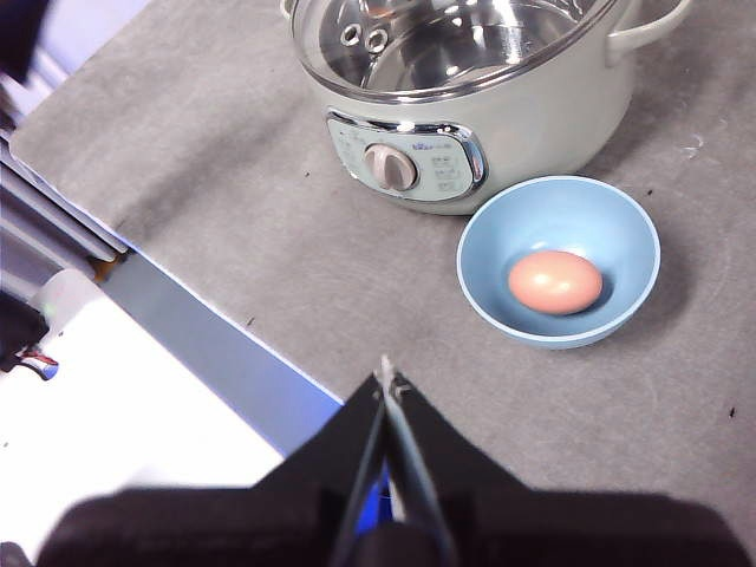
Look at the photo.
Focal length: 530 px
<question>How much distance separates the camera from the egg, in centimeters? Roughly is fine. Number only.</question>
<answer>34</answer>
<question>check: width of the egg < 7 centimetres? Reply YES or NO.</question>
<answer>YES</answer>
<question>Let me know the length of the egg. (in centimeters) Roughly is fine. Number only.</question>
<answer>6</answer>
